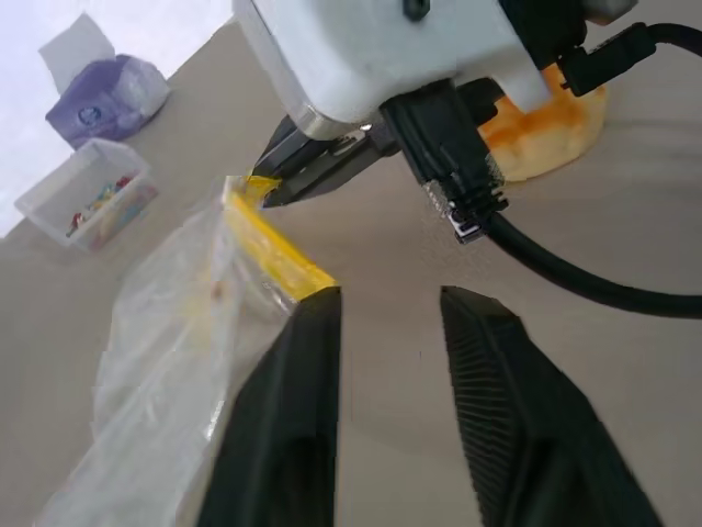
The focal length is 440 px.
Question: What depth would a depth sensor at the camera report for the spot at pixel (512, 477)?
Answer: Roughly 6.2cm.

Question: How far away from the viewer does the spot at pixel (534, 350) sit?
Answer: Roughly 7.1cm.

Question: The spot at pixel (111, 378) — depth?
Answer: Roughly 26.0cm.

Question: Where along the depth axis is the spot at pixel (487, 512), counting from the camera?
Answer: Roughly 7.0cm.

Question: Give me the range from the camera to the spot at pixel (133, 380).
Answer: Roughly 25.0cm.

